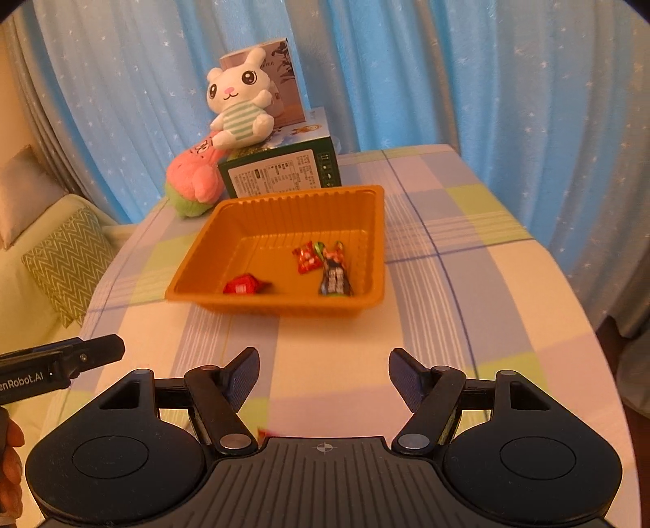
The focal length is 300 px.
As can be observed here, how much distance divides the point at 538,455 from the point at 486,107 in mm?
834

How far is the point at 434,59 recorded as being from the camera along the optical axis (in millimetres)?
507

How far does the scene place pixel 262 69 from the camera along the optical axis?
0.47 m

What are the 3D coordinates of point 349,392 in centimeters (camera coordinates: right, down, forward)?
(2.6, 11.4, 29.4)

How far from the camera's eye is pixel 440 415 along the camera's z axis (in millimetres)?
66

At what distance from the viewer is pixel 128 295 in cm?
48.0

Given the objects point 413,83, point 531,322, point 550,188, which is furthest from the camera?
point 550,188

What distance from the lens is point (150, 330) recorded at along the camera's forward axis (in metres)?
0.41

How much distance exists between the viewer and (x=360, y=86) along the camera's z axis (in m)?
0.66

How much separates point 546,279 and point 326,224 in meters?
0.33

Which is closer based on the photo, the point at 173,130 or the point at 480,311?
the point at 480,311

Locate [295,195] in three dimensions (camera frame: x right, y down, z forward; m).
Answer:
(-0.044, -0.129, 0.449)

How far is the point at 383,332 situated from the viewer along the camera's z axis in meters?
0.34

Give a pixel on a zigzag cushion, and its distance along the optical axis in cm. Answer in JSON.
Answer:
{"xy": [69, 260], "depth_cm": 91.7}

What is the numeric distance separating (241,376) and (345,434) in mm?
201

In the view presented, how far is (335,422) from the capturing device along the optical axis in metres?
0.27

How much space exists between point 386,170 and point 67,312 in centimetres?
134.0

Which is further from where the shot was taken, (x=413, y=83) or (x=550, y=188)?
(x=550, y=188)
